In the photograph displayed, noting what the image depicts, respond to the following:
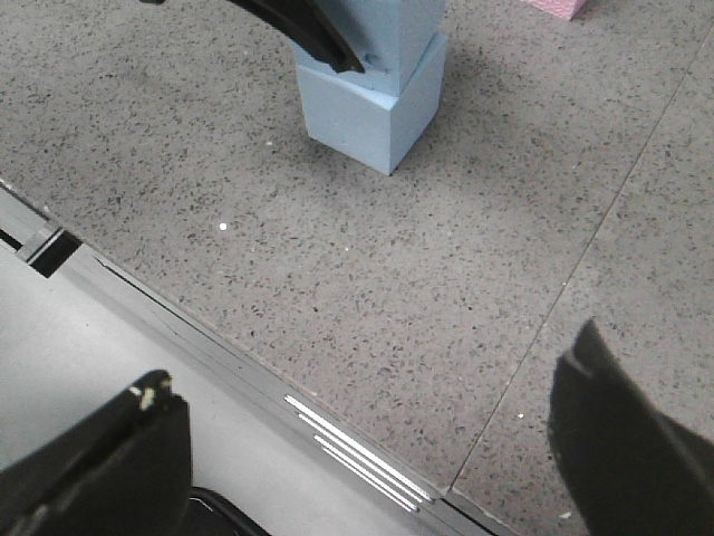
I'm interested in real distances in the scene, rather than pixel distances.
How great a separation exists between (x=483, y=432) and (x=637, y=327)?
0.10 metres

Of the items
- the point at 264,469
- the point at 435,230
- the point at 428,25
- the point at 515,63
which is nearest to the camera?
the point at 428,25

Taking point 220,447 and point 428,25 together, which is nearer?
point 428,25

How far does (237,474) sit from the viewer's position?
107.7cm

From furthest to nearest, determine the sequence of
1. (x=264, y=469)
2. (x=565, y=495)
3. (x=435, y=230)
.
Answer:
(x=264, y=469) → (x=435, y=230) → (x=565, y=495)

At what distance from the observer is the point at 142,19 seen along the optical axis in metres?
0.40

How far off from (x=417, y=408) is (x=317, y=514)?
0.88 metres

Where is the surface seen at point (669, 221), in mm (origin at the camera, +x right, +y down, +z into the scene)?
(174, -18, 304)

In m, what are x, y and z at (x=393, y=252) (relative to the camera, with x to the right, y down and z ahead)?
(0.022, -0.001, 0.303)

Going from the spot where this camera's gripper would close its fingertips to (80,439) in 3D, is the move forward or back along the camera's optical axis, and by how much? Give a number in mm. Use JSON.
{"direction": "back", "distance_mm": 31}

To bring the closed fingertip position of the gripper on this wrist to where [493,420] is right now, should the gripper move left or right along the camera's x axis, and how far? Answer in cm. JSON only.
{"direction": "right", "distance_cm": 6.3}

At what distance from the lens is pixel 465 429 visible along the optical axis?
0.850 feet

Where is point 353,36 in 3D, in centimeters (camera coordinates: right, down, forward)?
(0.0, -10.1, 25.4)

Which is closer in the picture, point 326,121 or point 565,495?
point 565,495

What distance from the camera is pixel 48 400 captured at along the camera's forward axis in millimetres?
1146

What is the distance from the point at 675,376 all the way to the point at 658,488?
22.1cm

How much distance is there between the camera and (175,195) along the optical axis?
326mm

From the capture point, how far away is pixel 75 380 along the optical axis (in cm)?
116.6

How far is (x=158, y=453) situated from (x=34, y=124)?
1.072 ft

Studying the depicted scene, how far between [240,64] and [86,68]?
0.344 ft

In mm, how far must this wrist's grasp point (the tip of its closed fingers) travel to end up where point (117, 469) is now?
50

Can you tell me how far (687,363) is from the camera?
26.8 centimetres

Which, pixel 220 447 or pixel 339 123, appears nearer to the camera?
pixel 339 123

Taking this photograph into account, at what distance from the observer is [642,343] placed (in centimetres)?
27.4

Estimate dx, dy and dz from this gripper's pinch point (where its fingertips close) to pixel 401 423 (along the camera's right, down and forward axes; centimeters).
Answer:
(2.0, 4.8, 14.5)

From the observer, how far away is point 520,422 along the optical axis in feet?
0.85

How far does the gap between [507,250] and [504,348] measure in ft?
0.18
